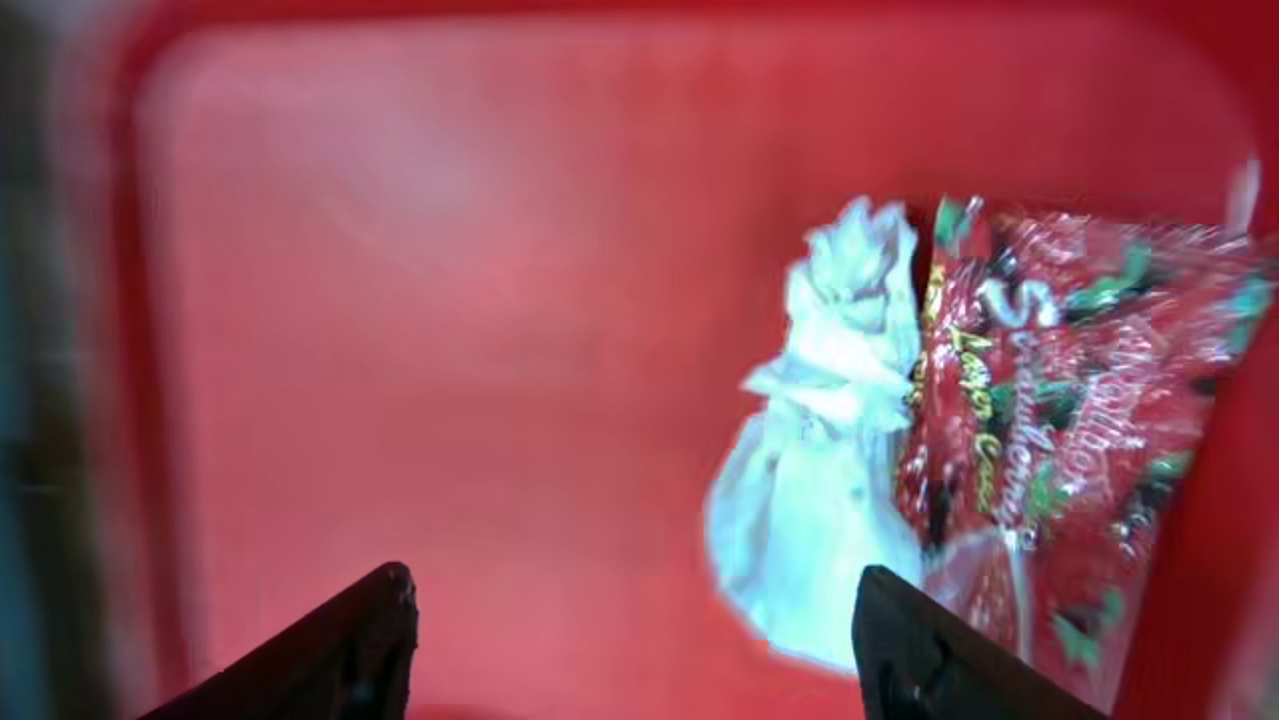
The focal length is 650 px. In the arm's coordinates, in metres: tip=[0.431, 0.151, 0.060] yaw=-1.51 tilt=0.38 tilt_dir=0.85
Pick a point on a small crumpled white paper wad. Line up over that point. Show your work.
Small crumpled white paper wad: at (820, 481)
Where the gripper would land: (708, 461)
Error right in the image ≈ 0.026 m
Error up in the image ≈ 0.010 m (measured parallel to the ground, though from here the point appears below the landing spot)
Image right, in the arm's axes = (cos(yaw), sin(yaw)) = (cos(-1.51), sin(-1.51)) = (0.061, -0.998)
Image up, in the arm's axes = (-sin(yaw), cos(yaw)) = (0.998, 0.061)
Move = error right × image right + error up × image up = 0.026 × (0.061, -0.998) + 0.010 × (0.998, 0.061) = (0.012, -0.025) m
Target = tip + move = (0.431, 0.151) + (0.012, -0.025) = (0.443, 0.126) m
Length of the move = √(0.012² + (-0.025)²) = 0.028 m
Lined up before the move (within 0.02 m)? 0.028 ≥ 0.02, so no
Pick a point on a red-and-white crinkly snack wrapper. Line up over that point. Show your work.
Red-and-white crinkly snack wrapper: at (1040, 381)
Where the gripper would land: (708, 461)
Error right in the image ≈ 0.065 m
Error up in the image ≈ 0.026 m
Image right, in the arm's axes = (cos(yaw), sin(yaw)) = (cos(-1.51), sin(-1.51)) = (0.061, -0.998)
Image up, in the arm's axes = (-sin(yaw), cos(yaw)) = (0.998, 0.061)
Move = error right × image right + error up × image up = 0.065 × (0.061, -0.998) + 0.026 × (0.998, 0.061) = (0.030, -0.063) m
Target = tip + move = (0.431, 0.151) + (0.030, -0.063) = (0.461, 0.088) m
Length of the move = √(0.030² + (-0.063)²) = 0.070 m
Lined up before the move (within 0.02 m)? 0.070 ≥ 0.02, so no
